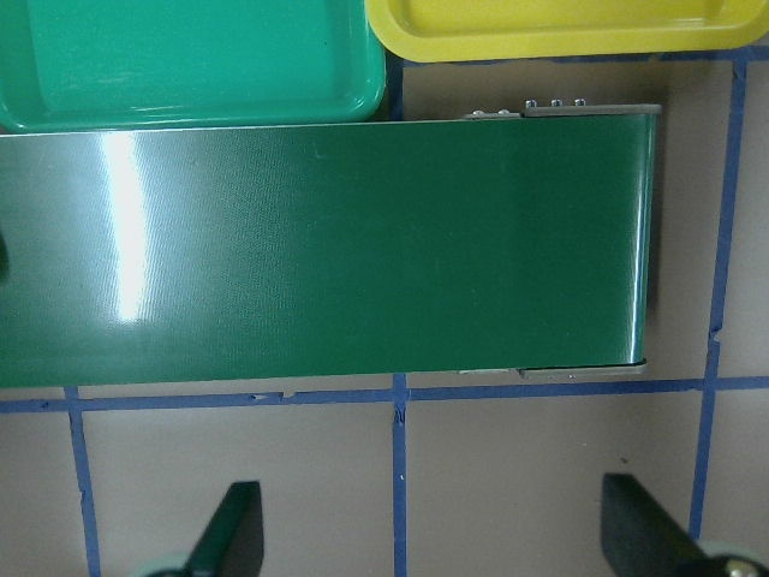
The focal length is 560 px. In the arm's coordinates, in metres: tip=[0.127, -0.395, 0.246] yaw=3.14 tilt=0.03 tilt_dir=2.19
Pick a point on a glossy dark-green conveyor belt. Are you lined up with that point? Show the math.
Glossy dark-green conveyor belt: at (279, 251)
Going straight down, the gripper lands at: (402, 343)
Error right in the picture ≈ -0.071 m
Error up in the picture ≈ 0.058 m
Picture right, in the arm's axes = (cos(yaw), sin(yaw)) = (cos(3.14), sin(3.14)) = (-1.000, 0.002)
Picture up, in the arm's axes = (-sin(yaw), cos(yaw)) = (-0.002, -1.000)
Move = error right × picture right + error up × picture up = -0.071 × (-1.000, 0.002) + 0.058 × (-0.002, -1.000) = (0.071, -0.058) m
New position = tip + move = (0.127, -0.395) + (0.071, -0.058) = (0.198, -0.453) m
Length of the move = √(0.071² + (-0.058)²) = 0.092 m
Lined up (within 0.02 m)? 0.092 ≥ 0.02, so no
